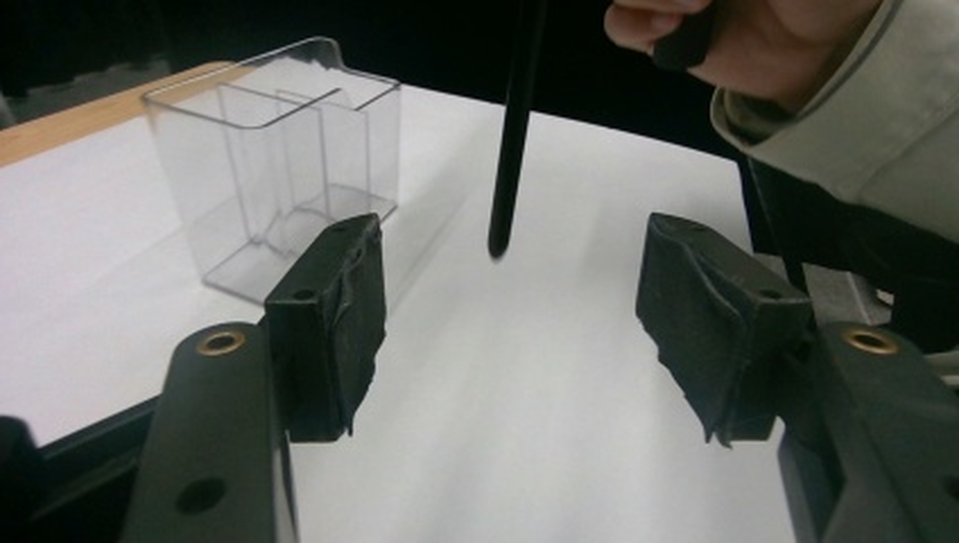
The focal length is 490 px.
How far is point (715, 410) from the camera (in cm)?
8.2
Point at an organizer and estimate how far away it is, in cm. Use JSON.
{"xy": [274, 130], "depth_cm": 20.3}
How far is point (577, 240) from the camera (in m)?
0.34
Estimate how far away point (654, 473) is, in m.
0.21
